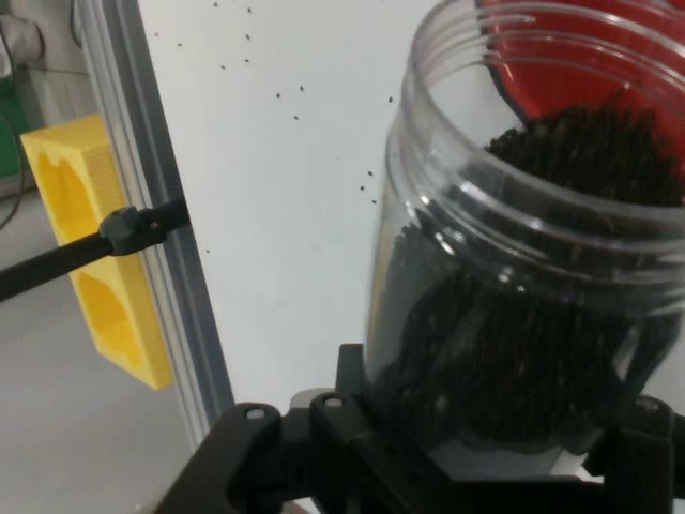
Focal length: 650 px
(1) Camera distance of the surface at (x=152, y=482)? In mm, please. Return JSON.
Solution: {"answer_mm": 906}
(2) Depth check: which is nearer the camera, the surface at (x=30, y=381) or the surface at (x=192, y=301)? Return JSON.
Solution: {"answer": "surface at (x=192, y=301)"}
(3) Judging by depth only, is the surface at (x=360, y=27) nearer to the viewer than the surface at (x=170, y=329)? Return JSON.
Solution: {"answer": true}
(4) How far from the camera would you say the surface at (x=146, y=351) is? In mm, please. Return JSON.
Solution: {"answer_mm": 736}
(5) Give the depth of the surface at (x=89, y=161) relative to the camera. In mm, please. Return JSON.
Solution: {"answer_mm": 644}
